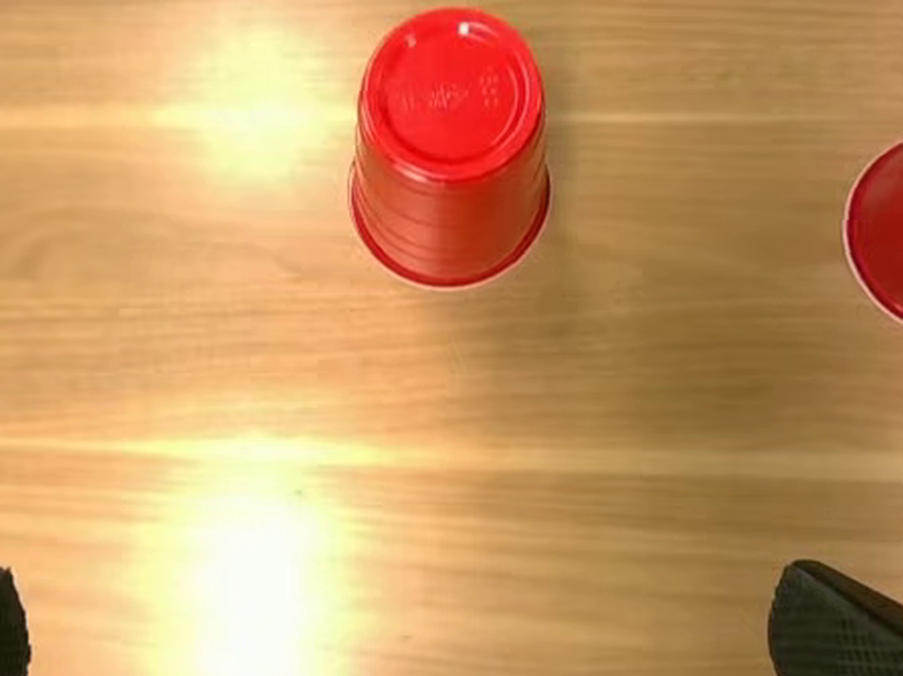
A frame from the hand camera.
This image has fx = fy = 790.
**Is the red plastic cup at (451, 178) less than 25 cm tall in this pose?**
Yes.

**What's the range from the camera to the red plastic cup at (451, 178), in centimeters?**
Estimated at 26.7 cm.

